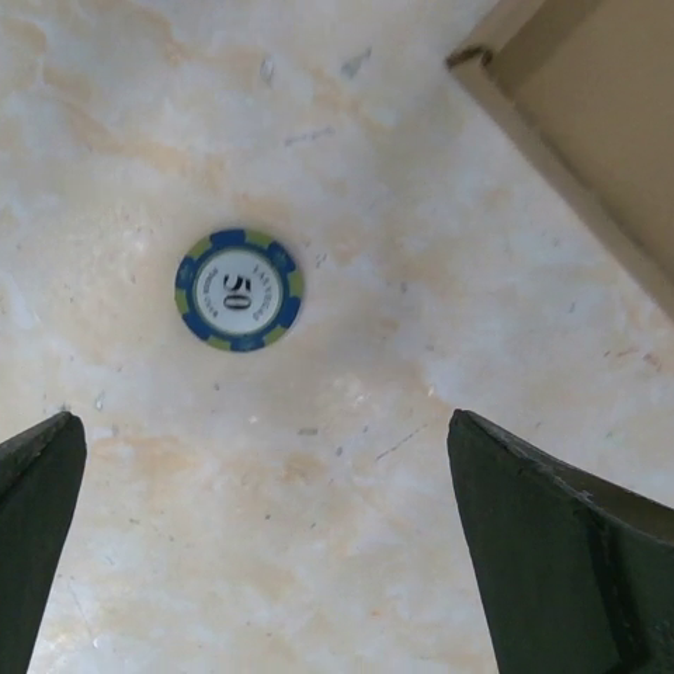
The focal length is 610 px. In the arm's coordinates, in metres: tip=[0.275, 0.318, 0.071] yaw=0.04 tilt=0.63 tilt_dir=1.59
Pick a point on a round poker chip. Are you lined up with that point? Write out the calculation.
Round poker chip: pixel (239, 280)
Spot straight below the gripper: (266, 364)
Offset right in the image ≈ -0.008 m
Offset up in the image ≈ 0.028 m
Image right, in the arm's axes = (cos(yaw), sin(yaw)) = (cos(0.04), sin(0.04)) = (0.999, 0.040)
Image up, in the arm's axes = (-sin(yaw), cos(yaw)) = (-0.040, 0.999)
Move = offset right × image right + offset up × image up = -0.008 × (0.999, 0.040) + 0.028 × (-0.040, 0.999) = (-0.009, 0.028) m
Goal = tip + move = (0.275, 0.318) + (-0.009, 0.028) = (0.266, 0.346) m
Length of the move = √((-0.009)² + 0.028²) = 0.029 m
Lined up (within 0.02 m)? 0.029 ≥ 0.02, so no
